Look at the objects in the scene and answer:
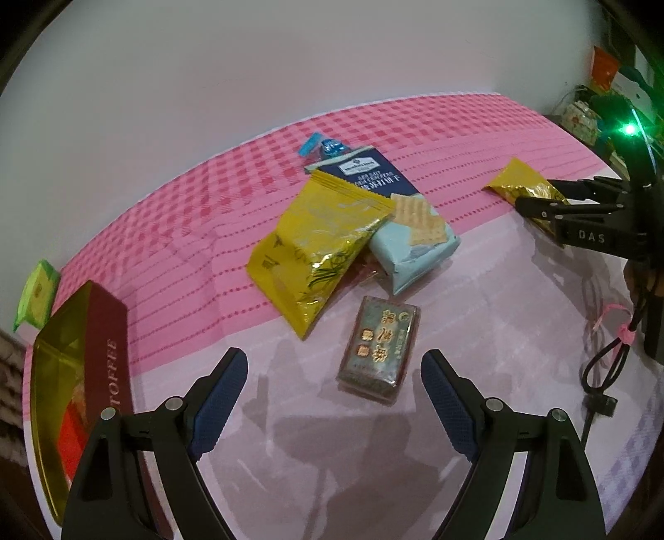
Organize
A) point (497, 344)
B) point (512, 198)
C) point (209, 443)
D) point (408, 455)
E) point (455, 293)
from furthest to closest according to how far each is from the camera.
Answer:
1. point (512, 198)
2. point (455, 293)
3. point (497, 344)
4. point (408, 455)
5. point (209, 443)

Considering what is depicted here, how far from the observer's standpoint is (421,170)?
229 millimetres

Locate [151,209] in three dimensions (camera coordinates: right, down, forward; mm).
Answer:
(-260, -101, 289)

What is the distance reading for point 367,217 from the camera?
0.146 m

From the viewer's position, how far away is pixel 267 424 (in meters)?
0.130

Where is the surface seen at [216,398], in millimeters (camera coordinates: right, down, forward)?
(-41, 42, 77)

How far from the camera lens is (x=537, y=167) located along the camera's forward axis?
218 mm

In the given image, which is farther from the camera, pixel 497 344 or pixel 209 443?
pixel 497 344

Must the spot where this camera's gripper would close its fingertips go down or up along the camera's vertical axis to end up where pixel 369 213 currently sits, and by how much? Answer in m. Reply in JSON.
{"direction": "up", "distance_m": 0.074}

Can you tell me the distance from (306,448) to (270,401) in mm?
36

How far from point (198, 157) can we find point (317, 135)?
0.666 ft

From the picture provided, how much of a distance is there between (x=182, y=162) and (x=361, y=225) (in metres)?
0.337

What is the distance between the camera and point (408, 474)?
0.337 feet

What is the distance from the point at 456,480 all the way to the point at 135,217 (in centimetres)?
45.8

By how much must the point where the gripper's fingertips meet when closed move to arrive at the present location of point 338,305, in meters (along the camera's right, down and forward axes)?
(0.004, -0.018, 0.034)

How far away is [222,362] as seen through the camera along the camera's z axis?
0.093 m

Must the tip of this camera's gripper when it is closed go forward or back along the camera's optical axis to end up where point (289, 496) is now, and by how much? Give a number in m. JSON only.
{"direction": "back", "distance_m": 0.027}

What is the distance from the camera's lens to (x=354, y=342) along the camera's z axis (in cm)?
12.7

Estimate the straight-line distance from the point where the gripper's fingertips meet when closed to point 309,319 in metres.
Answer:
0.027

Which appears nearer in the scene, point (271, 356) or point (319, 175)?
point (271, 356)

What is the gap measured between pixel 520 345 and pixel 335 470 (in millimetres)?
134

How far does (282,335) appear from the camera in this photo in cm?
16.0

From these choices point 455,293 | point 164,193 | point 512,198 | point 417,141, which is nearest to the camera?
point 455,293

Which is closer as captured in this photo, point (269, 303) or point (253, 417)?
point (253, 417)

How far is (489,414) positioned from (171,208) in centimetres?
36.1

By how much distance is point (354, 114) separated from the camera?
0.329 m

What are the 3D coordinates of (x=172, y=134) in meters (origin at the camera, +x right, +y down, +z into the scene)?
(-0.236, -0.214, 0.276)
